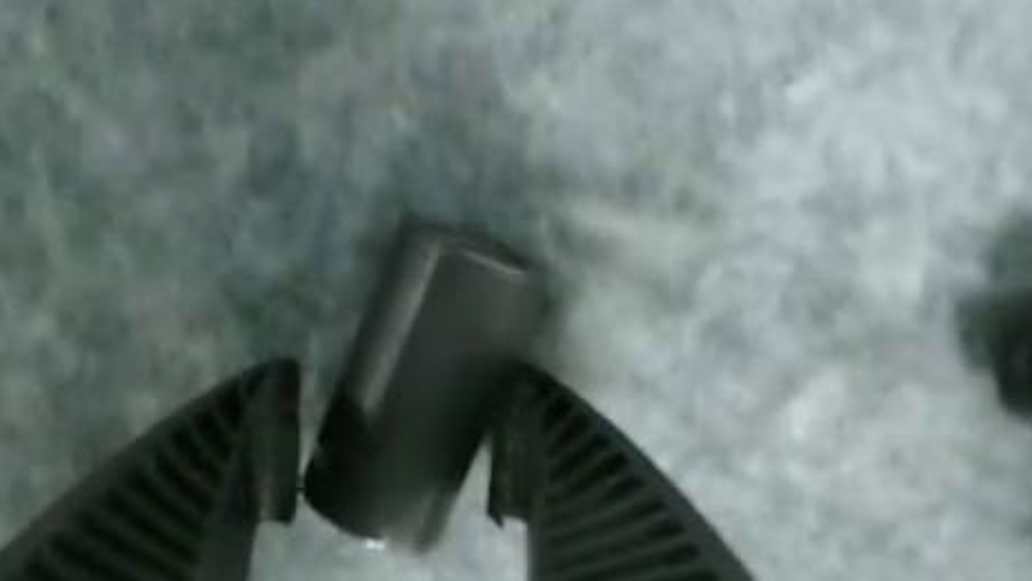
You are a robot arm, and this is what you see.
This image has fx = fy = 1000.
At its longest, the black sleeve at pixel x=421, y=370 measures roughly 36 millimeters.
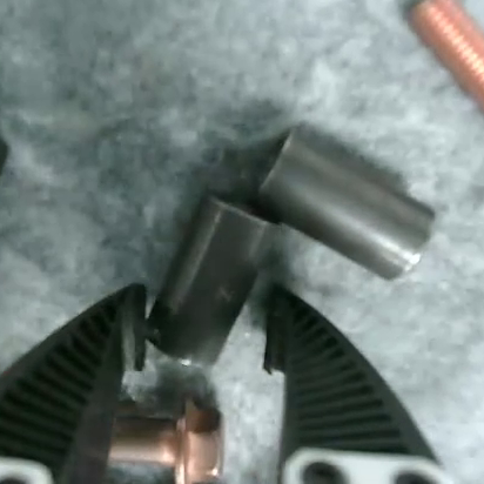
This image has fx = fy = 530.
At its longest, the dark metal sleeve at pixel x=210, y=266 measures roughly 34 millimeters.
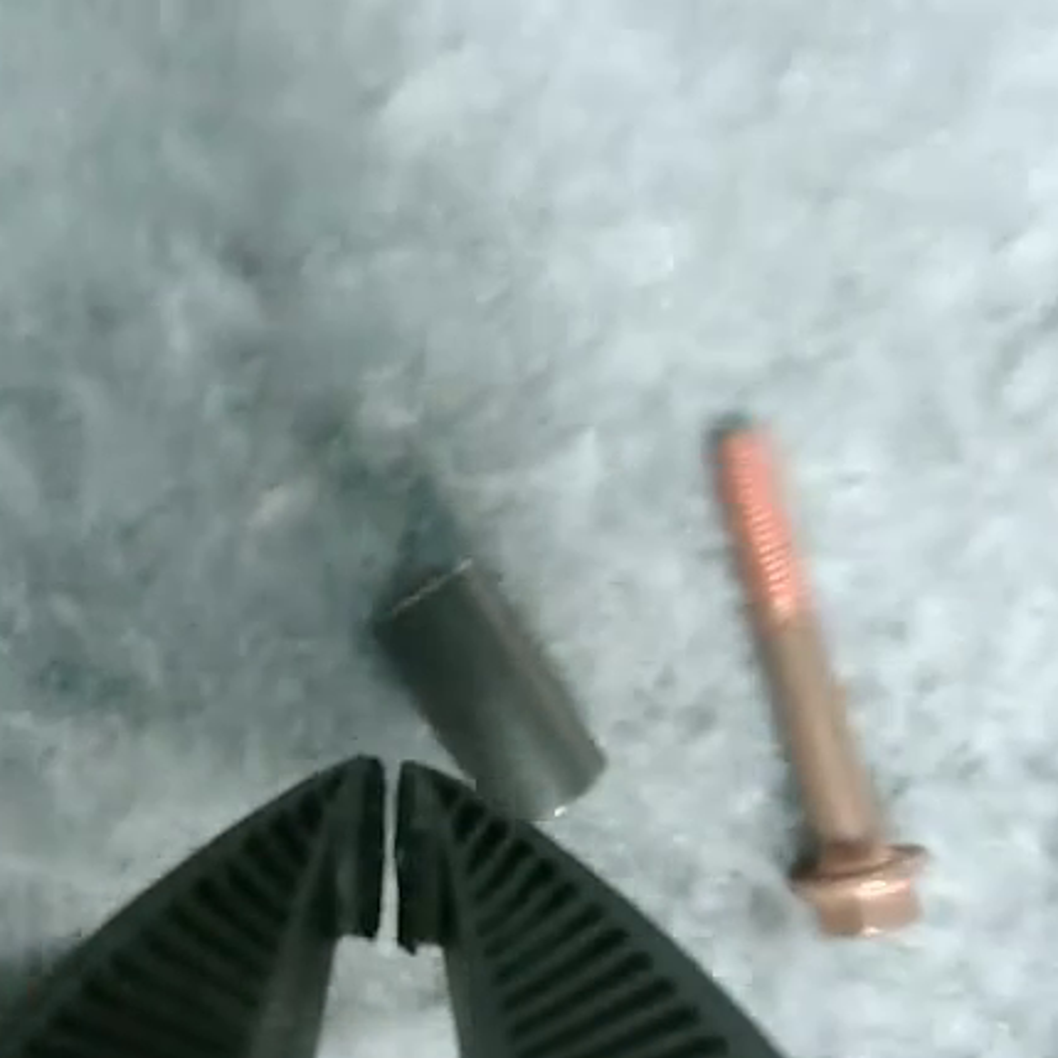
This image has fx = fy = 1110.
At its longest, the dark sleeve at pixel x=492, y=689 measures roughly 34 millimeters.
